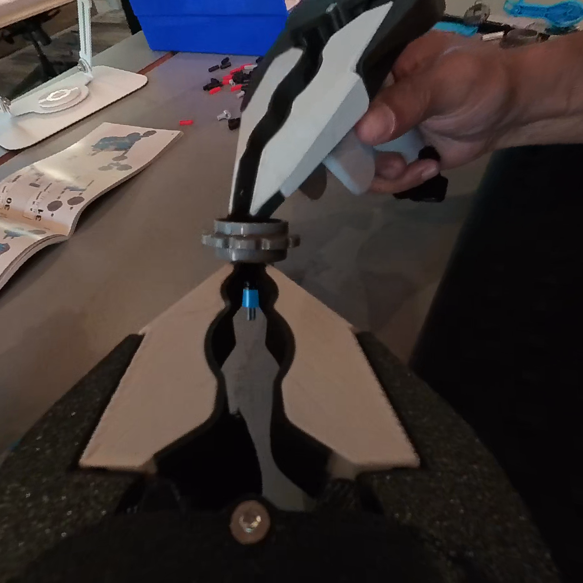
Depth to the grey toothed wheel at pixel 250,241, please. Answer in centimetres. Approx. 12.5 cm.
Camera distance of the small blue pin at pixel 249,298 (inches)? Approx. 5.5 in.
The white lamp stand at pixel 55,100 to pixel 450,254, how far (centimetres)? Approx. 55.6 cm.
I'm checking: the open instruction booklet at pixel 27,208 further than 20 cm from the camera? Yep.
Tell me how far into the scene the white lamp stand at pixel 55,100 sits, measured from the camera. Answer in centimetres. Approx. 47.1 cm.
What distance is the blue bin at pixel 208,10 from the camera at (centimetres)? Approx. 49.4 cm.
